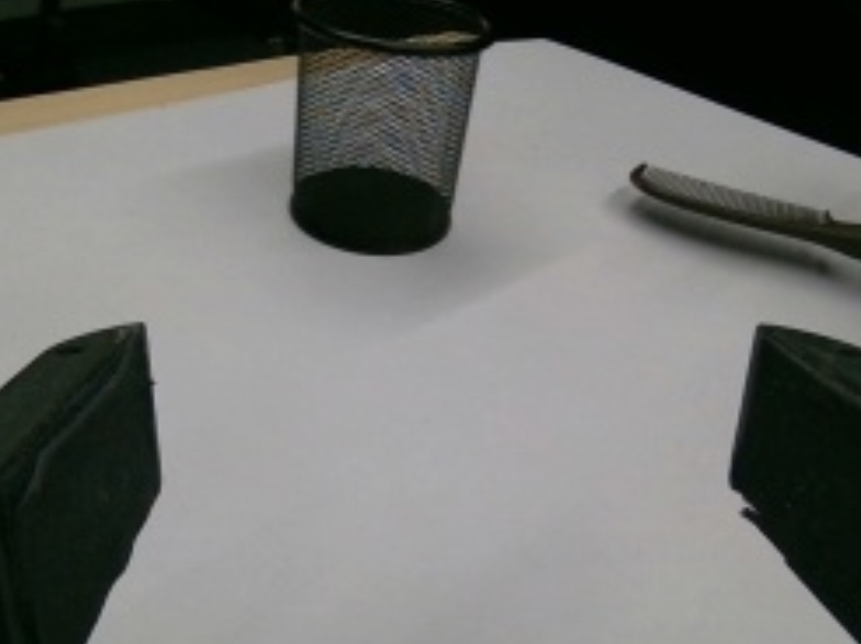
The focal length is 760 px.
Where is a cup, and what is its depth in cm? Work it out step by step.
Pixel: (386, 113)
Edge pixels: (295, 120), (467, 120)
Size in the image = 467 − 295 = 172 px
True size ≈ 7.7 cm
Depth = focal length × true size / size in the image = 760 × 7.7 / 172 = 34.0 cm
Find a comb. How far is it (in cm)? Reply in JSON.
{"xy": [740, 208], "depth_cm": 40.8}
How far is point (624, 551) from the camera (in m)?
0.242
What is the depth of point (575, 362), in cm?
31.8
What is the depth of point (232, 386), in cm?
27.9
